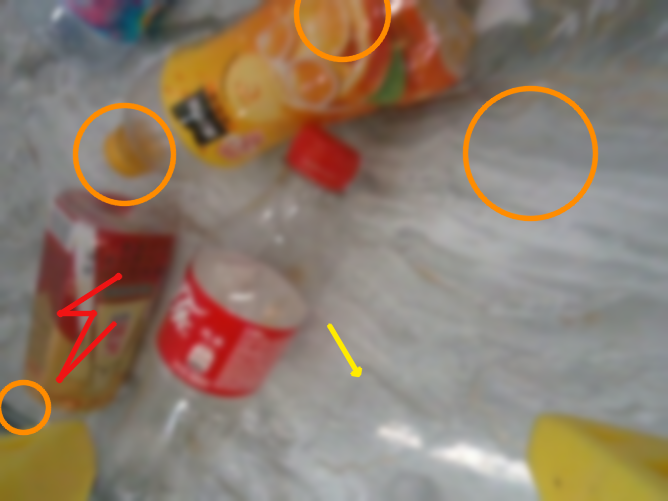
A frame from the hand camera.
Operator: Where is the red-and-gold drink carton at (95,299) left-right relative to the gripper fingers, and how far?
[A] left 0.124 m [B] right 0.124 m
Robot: [A]
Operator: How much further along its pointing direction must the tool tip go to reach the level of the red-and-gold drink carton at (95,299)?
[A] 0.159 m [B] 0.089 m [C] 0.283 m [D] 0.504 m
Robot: [A]
